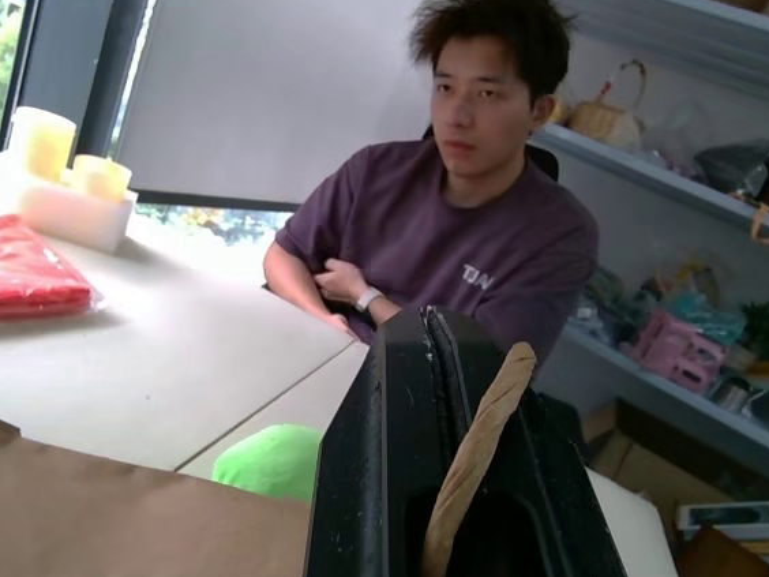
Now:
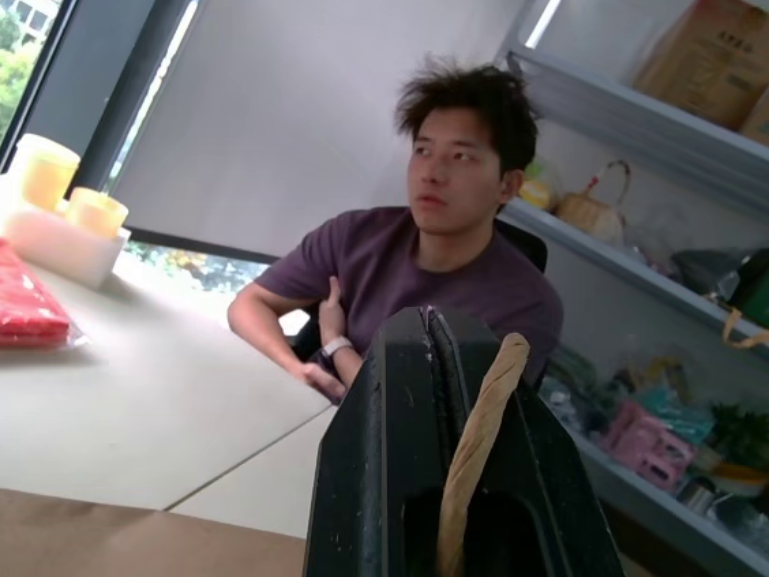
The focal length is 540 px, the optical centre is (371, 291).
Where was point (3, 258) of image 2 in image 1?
[18, 233]
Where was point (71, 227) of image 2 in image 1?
[79, 195]
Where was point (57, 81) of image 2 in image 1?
[44, 48]
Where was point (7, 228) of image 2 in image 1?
[19, 204]
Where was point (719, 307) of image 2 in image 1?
[746, 204]
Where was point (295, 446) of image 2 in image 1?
[322, 381]
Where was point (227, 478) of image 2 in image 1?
[257, 417]
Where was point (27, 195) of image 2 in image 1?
[32, 169]
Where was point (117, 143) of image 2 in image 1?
[114, 105]
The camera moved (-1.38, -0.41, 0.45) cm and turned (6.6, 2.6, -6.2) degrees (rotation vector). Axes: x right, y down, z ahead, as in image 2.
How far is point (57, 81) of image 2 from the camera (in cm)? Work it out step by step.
Match in image 1: (44, 48)
Lens distortion: small
Without the rotation = (44, 48) rotated by (-6.6, -2.6, 6.2) degrees = (51, 80)
Parallax in x = 51 - 57 = -6 px, too small to triangulate
Depth ≈ 91.6 cm
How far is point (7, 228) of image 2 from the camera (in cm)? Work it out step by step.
Match in image 1: (19, 204)
Lens distortion: small
Without the rotation = (19, 204) rotated by (-6.6, -2.6, 6.2) degrees = (-2, 226)
Parallax in x = -2 - 7 = -9 px, too small to triangulate
Depth ≈ 54.0 cm
